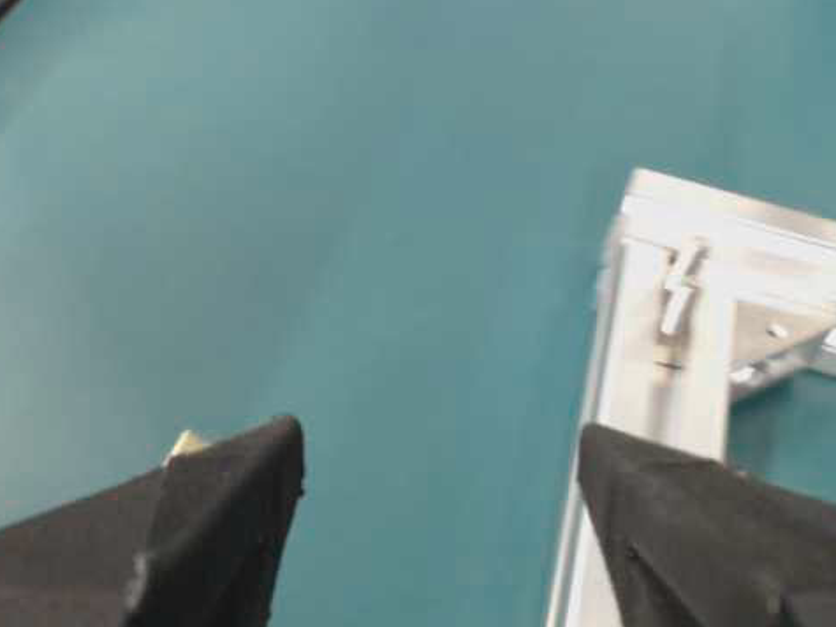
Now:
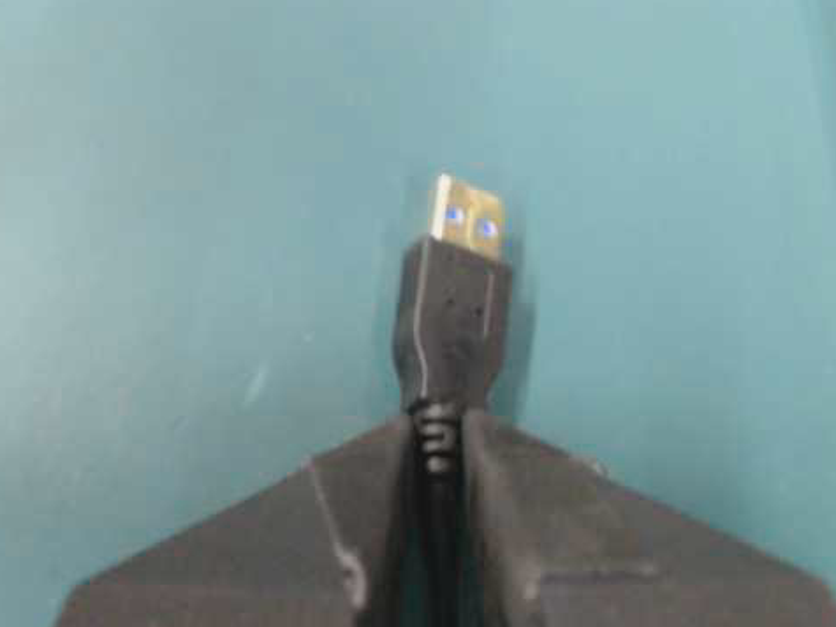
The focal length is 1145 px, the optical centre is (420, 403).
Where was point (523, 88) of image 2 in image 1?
[302, 387]
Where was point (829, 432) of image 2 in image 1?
out of view
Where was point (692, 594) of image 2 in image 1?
on the gripper
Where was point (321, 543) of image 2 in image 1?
on the gripper
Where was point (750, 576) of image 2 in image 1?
on the gripper
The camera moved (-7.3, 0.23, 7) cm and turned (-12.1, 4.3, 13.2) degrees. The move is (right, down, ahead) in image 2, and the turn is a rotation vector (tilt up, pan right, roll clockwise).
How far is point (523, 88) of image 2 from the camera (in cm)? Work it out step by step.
Same point in image 1: (302, 387)
Lens distortion: small
With the camera's turn undone = (302, 387) rotated by (12.1, -4.3, -13.2) degrees = (182, 180)
Parallax in x = 182 - 523 = -341 px
Pixels from centre = 182 - 420 = -238 px
Depth = (focal length * move right - pixels from centre * move ahead) / parallax = (1145 * (-7.3) - (-238) * 7) / (-341) = (-8358.5 - (-1666)) / (-341) = -6692.5 / (-341) = 19.6 cm
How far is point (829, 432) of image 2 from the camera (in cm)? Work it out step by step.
Same point in image 1: out of view, so can't triangulate
Depth by eye: about 17.3 cm
